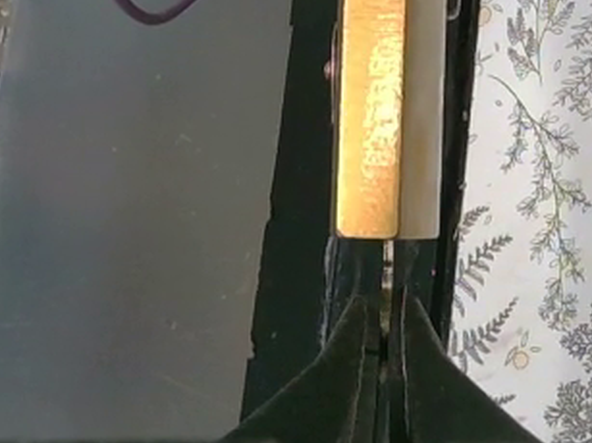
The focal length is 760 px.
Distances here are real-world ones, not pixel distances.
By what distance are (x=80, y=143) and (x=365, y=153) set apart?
0.55 m

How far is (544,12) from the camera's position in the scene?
35.3 centimetres

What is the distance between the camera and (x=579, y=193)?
0.32 metres

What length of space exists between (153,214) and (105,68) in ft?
0.50

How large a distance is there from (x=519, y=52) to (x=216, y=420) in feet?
0.88

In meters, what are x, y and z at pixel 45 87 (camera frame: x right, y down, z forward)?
(-0.213, -0.115, 0.679)

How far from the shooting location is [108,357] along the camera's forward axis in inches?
21.11

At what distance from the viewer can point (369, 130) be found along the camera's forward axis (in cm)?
10.2

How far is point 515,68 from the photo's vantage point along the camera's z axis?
14.10 inches

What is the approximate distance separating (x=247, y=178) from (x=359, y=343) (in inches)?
14.44

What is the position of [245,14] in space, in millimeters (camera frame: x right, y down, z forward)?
(-32, -138, 511)

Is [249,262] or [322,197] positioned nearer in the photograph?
[322,197]

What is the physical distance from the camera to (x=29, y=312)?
2.030 feet

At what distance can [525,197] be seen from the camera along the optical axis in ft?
1.12

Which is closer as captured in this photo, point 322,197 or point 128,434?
point 322,197

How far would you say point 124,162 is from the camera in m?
0.57

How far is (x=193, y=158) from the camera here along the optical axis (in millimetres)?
516

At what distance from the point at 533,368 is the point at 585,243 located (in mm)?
59

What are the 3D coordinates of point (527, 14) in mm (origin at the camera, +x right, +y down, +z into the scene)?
(113, -102, 360)

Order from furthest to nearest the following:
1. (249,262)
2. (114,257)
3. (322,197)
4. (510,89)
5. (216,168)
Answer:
1. (114,257)
2. (216,168)
3. (249,262)
4. (322,197)
5. (510,89)

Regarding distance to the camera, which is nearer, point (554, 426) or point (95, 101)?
point (554, 426)

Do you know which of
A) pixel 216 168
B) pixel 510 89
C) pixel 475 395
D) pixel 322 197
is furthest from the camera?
pixel 216 168

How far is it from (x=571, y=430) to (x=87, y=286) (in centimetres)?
37.6
